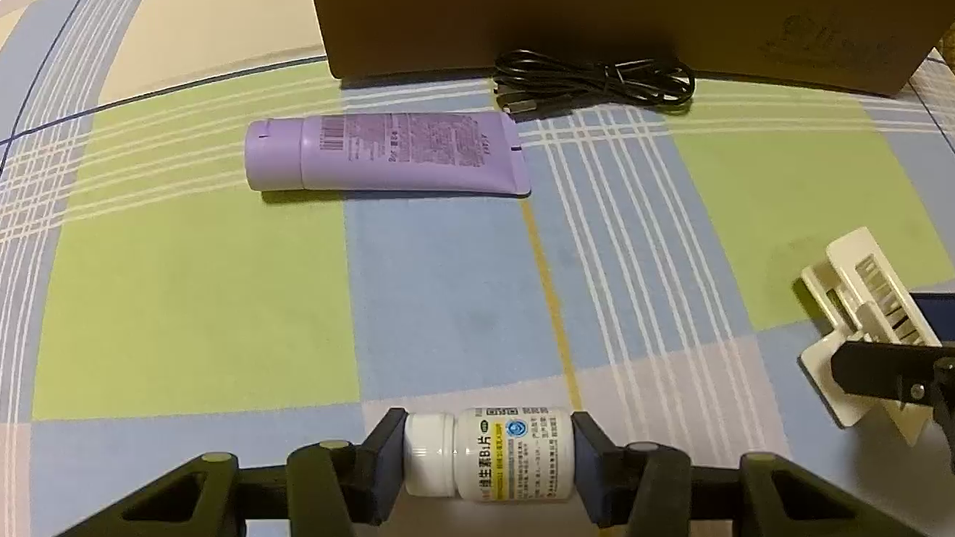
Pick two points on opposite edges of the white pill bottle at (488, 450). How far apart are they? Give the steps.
Actual size ≈ 2.3 cm
Opposite edges: (488, 407), (488, 501)
Size in pixels = 501 - 407 = 94 px
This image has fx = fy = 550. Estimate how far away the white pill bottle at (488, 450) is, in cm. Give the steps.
Distance = focal length × actual size / size in pixels = 550 × 2.3 / 94 = 13.5 cm
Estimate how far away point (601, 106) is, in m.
0.22
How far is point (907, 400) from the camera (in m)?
0.13
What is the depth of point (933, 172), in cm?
22.7
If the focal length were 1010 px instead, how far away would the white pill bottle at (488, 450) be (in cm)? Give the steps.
Distance = focal length × actual size / size in pixels = 1010 × 2.3 / 94 = 24.7 cm
